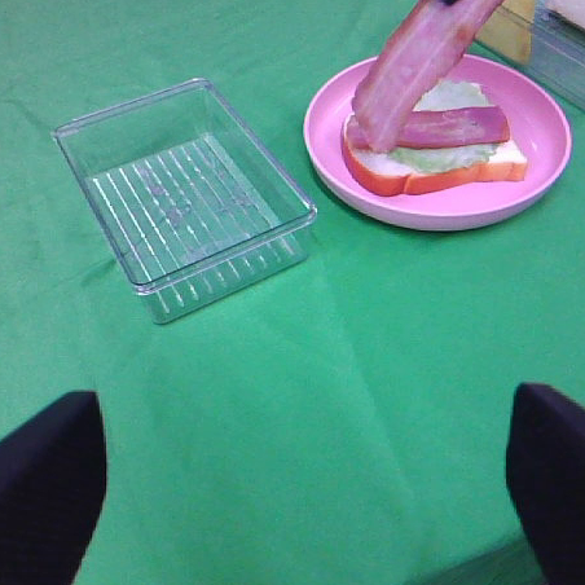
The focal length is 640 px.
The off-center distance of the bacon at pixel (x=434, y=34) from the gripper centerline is 9.1 cm right.
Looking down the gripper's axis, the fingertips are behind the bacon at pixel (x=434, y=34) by 34.9 cm.
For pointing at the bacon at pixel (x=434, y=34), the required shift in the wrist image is up.
